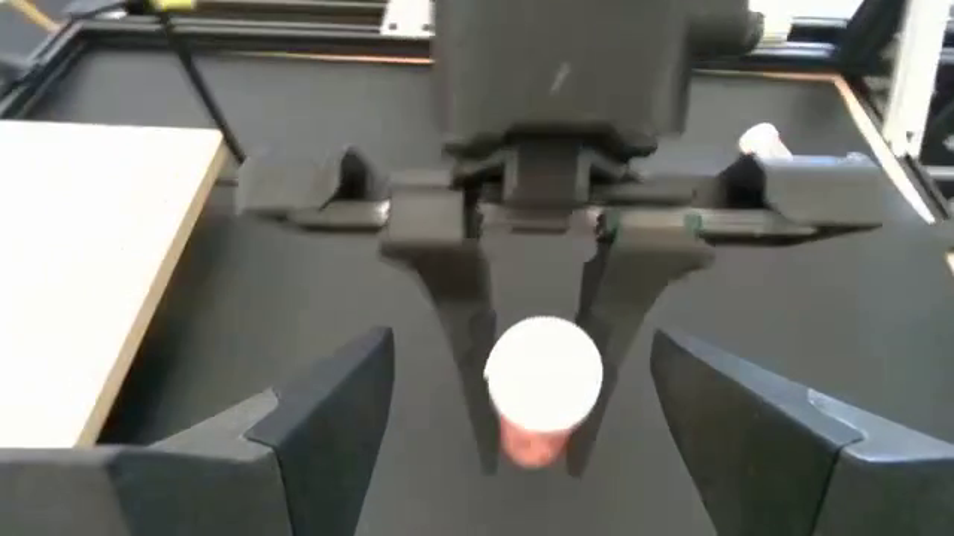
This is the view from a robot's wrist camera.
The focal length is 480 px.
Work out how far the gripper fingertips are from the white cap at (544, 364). Approximately 0.7 cm.
